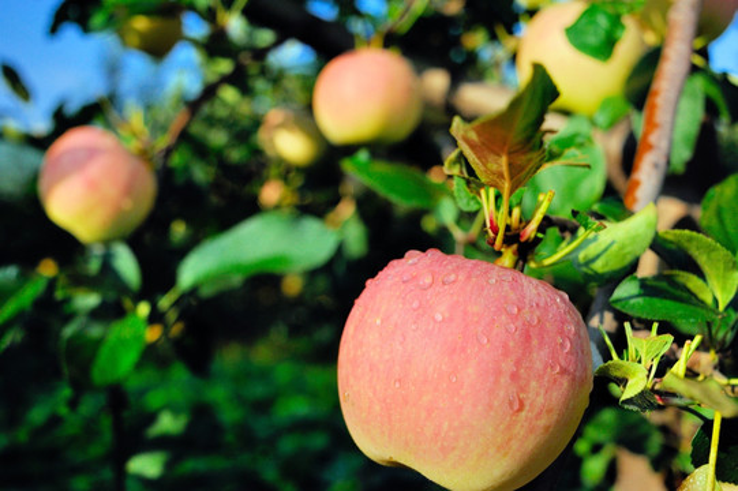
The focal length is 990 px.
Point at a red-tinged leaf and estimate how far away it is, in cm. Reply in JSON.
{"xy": [509, 137], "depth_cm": 33.5}
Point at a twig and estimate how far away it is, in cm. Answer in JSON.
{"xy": [206, 97], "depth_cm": 63.4}
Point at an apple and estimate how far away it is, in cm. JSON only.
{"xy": [94, 186], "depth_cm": 60.3}
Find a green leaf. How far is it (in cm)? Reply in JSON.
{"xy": [259, 250], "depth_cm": 54.9}
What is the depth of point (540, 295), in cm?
35.9
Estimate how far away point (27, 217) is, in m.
0.668
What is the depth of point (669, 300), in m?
0.381
